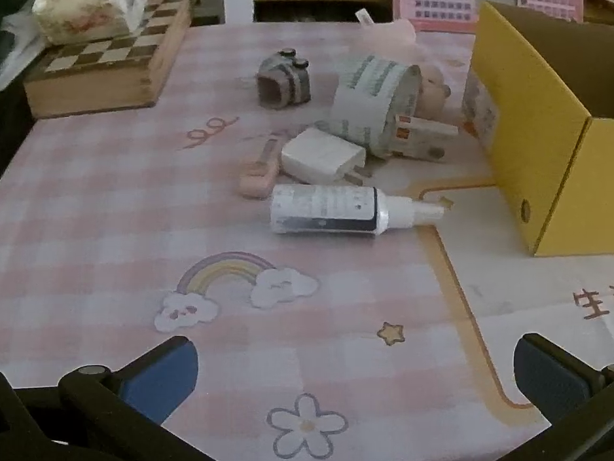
A curtain drawn across the picture starting from the left side would cover which first, the printed roll or the pink clip?
The pink clip.
If y coordinates were measured upward from the bottom edge of the photo, which of the white spray bottle near (x=336, y=212) or the printed roll would have the larger y?
The printed roll.
If something is placed just right of the printed roll in the picture, is it on the side of the printed roll that faces the pink clip?
No.
